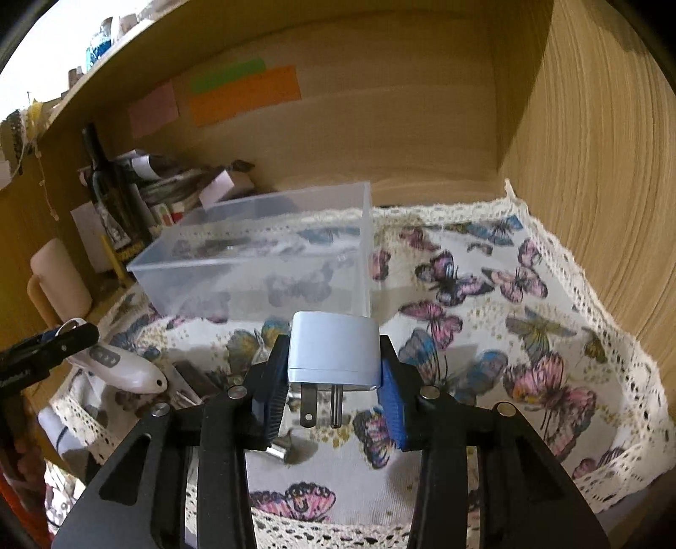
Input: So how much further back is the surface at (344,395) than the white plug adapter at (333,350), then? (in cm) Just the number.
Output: 7.4
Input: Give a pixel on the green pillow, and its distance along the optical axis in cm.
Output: Not visible.
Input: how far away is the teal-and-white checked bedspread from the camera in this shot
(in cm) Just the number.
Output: Not in frame.
